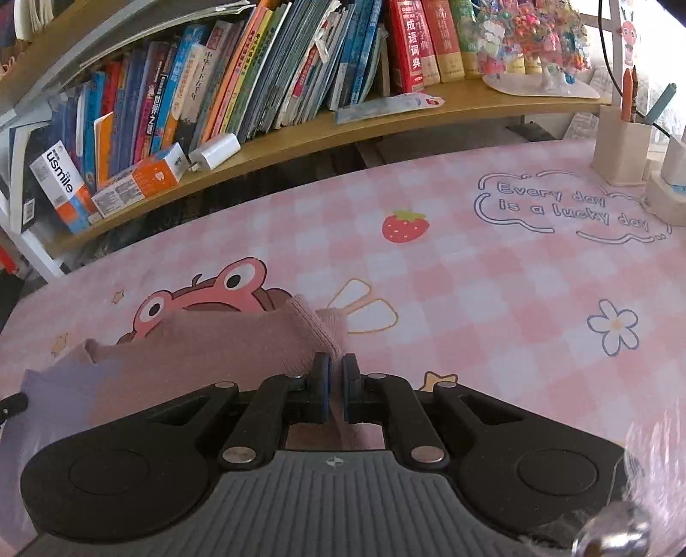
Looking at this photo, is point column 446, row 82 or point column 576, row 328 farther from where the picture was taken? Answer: point column 446, row 82
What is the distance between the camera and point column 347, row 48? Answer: approx. 29.4 cm
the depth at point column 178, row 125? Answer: approx. 34.7 cm
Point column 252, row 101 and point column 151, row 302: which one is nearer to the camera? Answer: point column 151, row 302
